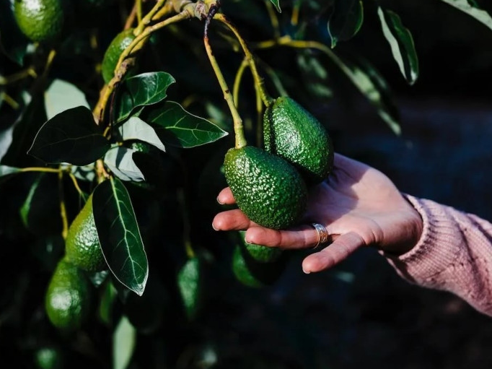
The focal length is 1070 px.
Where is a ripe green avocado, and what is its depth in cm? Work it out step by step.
Position in the image: (265, 186)
Endpoints: (229, 150), (296, 219)
Apparent span = √((296 − 229)² + (219 − 150)²) = 96 px
True span ≈ 8.6 cm
Distance from the camera = focal length × true span ÷ apparent span = 1070 × 8.6 ÷ 96 = 95.9 cm
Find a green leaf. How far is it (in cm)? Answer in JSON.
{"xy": [0, 1], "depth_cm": 108.9}
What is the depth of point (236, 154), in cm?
95.6
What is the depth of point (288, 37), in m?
1.259
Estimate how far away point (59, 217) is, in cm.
108.1
